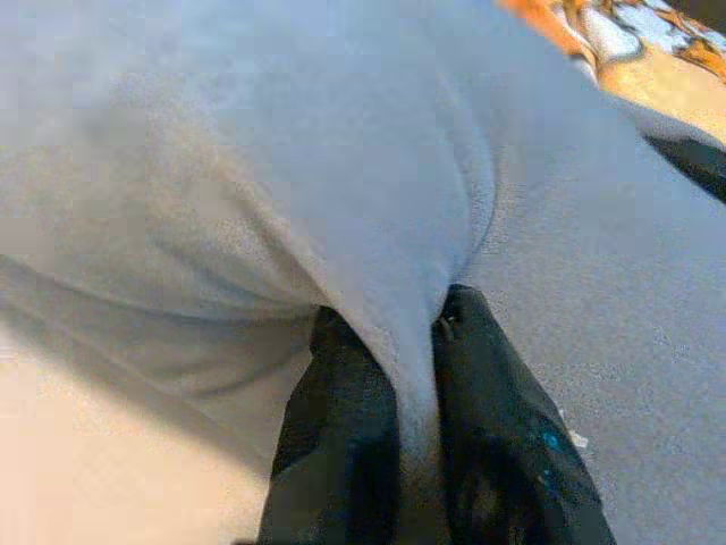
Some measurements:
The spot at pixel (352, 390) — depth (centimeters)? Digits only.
6.1
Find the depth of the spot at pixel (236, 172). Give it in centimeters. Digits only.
6.9
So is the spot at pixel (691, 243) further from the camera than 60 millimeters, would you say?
Yes
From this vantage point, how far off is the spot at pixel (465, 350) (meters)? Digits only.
0.066
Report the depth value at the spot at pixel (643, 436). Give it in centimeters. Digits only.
8.5
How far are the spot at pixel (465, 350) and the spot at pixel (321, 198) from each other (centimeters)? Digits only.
3.1
